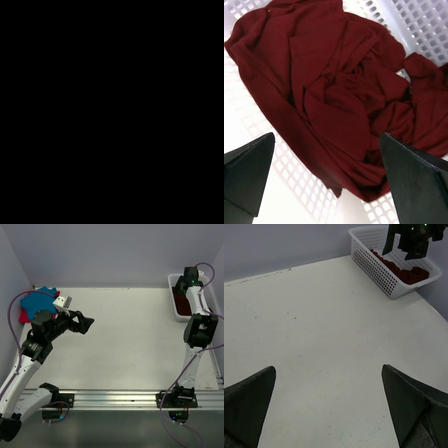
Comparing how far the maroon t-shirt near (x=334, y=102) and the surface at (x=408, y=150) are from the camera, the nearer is the surface at (x=408, y=150).
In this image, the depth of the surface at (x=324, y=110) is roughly 204 mm.
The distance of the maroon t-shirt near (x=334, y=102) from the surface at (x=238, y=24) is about 143 mm.
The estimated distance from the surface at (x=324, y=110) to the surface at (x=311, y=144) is 40 mm.
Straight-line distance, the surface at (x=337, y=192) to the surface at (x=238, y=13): 241 mm.
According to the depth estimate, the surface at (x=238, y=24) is 206 mm from the camera.
